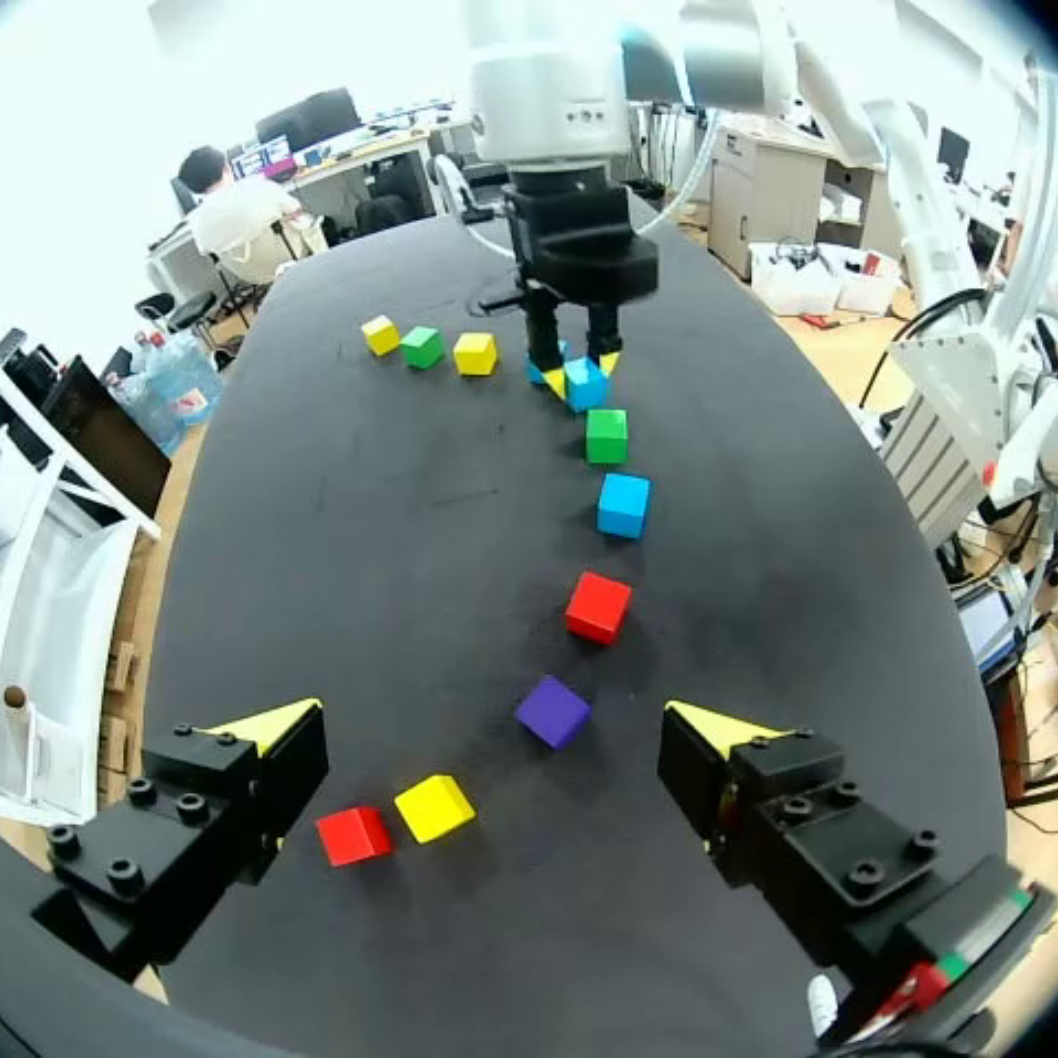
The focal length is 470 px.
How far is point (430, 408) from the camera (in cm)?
41.8
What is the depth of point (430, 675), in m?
0.288
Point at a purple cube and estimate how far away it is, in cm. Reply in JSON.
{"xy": [549, 710], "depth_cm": 23.6}
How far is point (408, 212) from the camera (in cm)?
199.4
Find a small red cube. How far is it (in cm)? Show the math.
Position in the image: (598, 600)
Edge pixels: (586, 635), (607, 580)
Span in pixels = √((607 - 586)² + (635 - 580)²) = 59 px
Actual span ≈ 3.5 cm
Depth = focal length · actual span / span in pixels = 470 · 3.5 / 59 = 27.9 cm
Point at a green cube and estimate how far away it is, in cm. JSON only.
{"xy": [605, 419], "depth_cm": 33.3}
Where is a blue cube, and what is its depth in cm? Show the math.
Position in the image: (624, 497)
Edge pixels: (618, 534), (627, 475)
Span in pixels = √((627 - 618)² + (534 - 475)²) = 60 px
Actual span ≈ 4.0 cm
Depth = focal length · actual span / span in pixels = 470 · 4.0 / 60 = 31.3 cm
